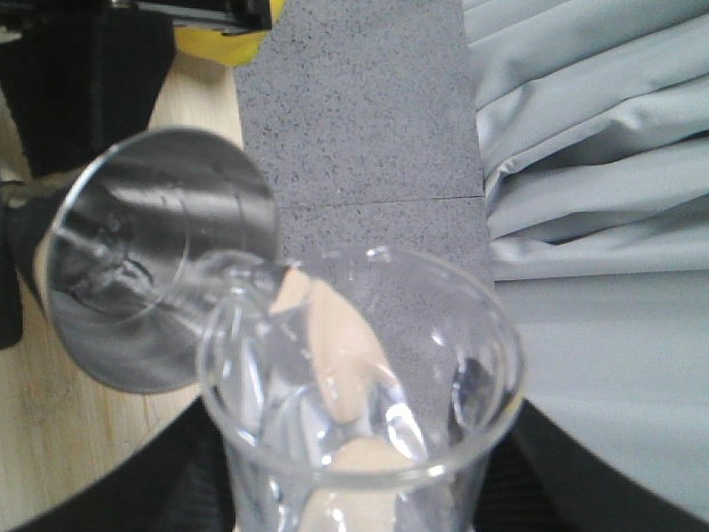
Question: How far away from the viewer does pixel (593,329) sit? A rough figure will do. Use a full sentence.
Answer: The range from the camera to pixel (593,329) is 0.54 meters.

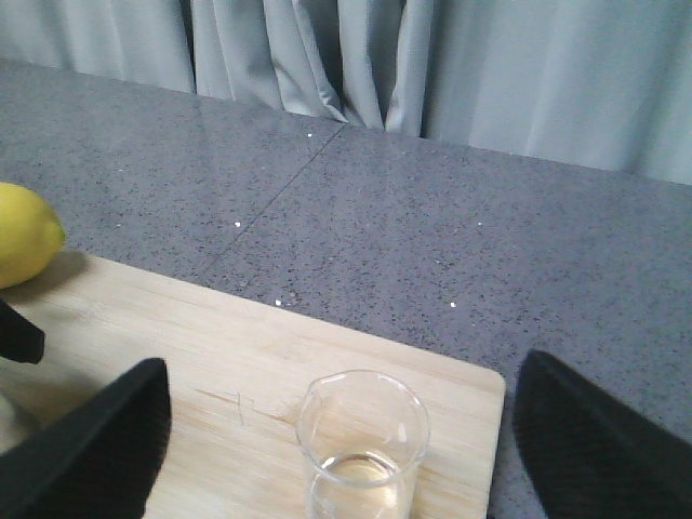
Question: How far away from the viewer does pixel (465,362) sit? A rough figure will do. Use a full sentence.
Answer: The range from the camera to pixel (465,362) is 0.30 meters.

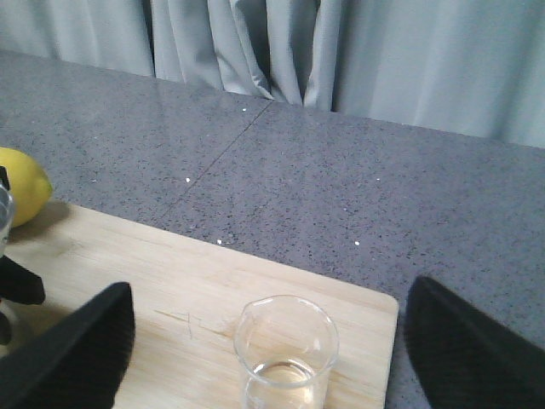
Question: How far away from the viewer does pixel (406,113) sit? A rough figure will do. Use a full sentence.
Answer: The range from the camera to pixel (406,113) is 0.56 meters.

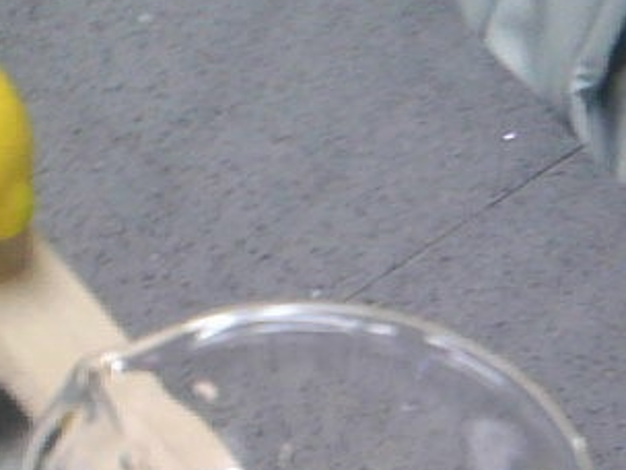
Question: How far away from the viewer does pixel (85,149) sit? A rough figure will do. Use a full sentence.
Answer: The range from the camera to pixel (85,149) is 0.38 meters.

